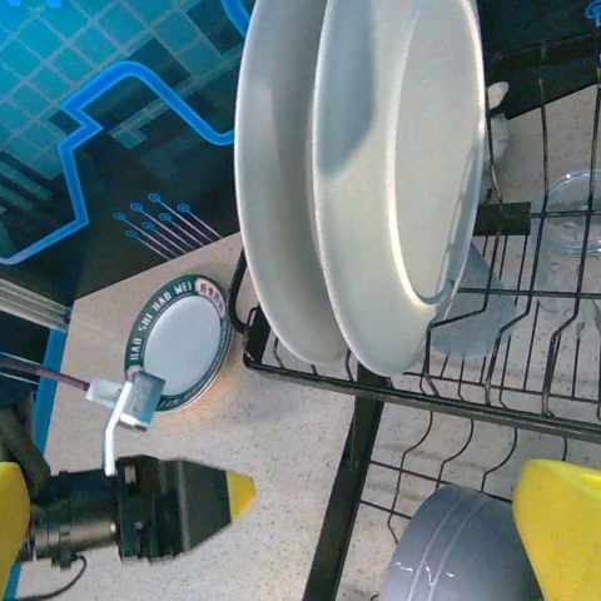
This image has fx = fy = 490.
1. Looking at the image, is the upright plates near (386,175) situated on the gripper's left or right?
Right, that's it.
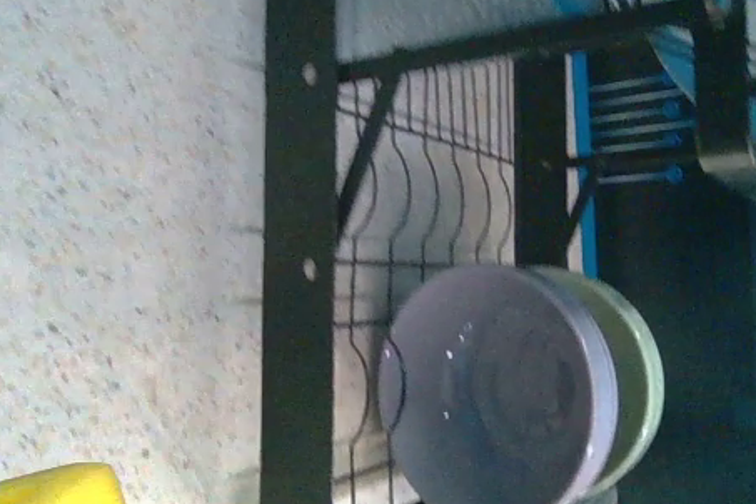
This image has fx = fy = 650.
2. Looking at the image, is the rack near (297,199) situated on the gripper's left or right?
Left, that's it.
